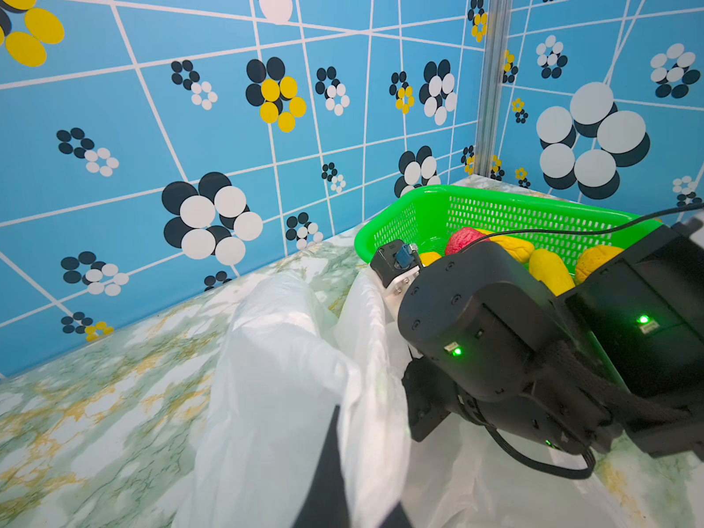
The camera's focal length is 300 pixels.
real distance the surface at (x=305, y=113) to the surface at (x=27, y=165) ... 403 millimeters
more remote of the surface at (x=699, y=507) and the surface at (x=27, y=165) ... the surface at (x=27, y=165)
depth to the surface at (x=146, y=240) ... 484 millimeters
